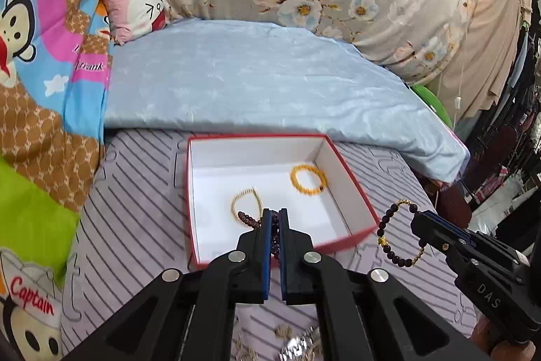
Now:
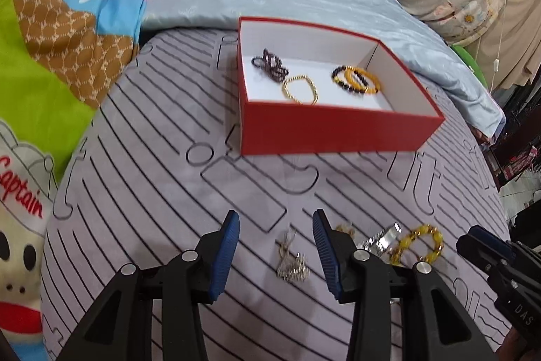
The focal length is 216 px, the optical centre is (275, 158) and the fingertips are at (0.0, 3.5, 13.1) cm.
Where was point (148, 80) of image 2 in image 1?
[117, 200]
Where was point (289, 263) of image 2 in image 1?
[244, 353]
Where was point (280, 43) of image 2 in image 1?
[228, 155]
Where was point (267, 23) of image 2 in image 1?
[214, 140]
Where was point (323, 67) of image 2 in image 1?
[270, 171]
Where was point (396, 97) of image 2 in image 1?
[339, 195]
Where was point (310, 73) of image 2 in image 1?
[257, 183]
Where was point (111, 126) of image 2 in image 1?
[94, 247]
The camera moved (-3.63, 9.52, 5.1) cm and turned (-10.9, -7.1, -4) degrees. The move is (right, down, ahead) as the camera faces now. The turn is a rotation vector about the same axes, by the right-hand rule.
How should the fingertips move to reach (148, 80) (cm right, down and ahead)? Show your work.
Same point in image 1: (117, 200)
Lens distortion: too large to triangulate
Depth ≈ 23.2 cm
Right of the camera ≈ -16.4 cm
Down from the camera ≈ -10.1 cm
Offset = (right, down, depth) - fingertips = (-16.4, -10.1, 23.2) - (0.0, 3.5, 13.1) = (-16.4, -13.6, 10.1) cm
Between the fingers? no
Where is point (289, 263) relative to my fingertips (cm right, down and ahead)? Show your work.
Same point in image 1: (244, 353)
Lens distortion: too large to triangulate
Depth ≈ 15.3 cm
Right of the camera ≈ 1.1 cm
Down from the camera ≈ 8.1 cm
Offset = (right, down, depth) - fingertips = (1.1, 8.1, 15.3) - (0.0, 3.5, 13.1) = (1.1, 4.6, 2.2) cm
Between the fingers? no
